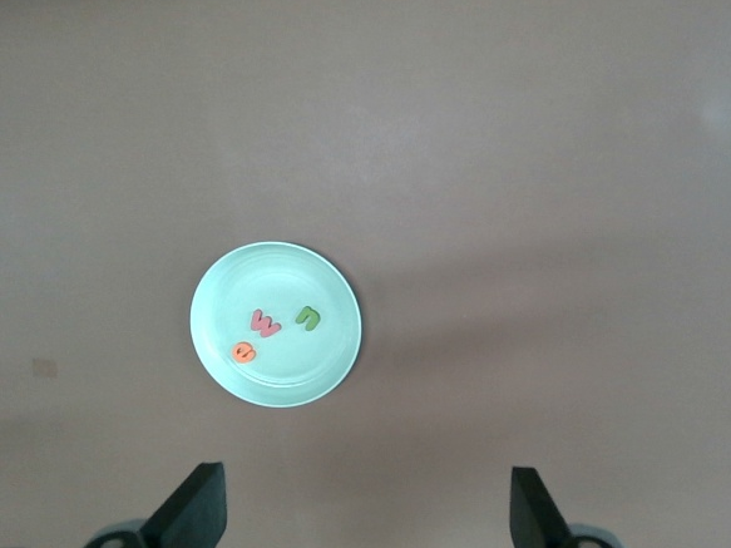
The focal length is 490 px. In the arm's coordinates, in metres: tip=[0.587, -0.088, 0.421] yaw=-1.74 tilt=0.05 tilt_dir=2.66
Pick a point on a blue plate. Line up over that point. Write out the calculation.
Blue plate: pixel (273, 315)
Where the gripper would land: (397, 290)
Error right in the image: about -0.149 m
Error up in the image: about -0.028 m
Image right, in the arm's axes = (cos(yaw), sin(yaw)) = (cos(-1.74), sin(-1.74)) = (-0.168, -0.986)
Image up, in the arm's axes = (-sin(yaw), cos(yaw)) = (0.986, -0.168)
Move = error right * image right + error up * image up = -0.149 * (-0.168, -0.986) + (-0.028) * (0.986, -0.168) = (-0.003, 0.152) m
Target = tip + move = (0.587, -0.088) + (-0.003, 0.152) = (0.584, 0.064) m
Distance to move = sqrt((-0.003)^2 + 0.152^2) = 0.152 m
Lined up to begin with (within 0.02 m)? 0.152 >= 0.02, so no
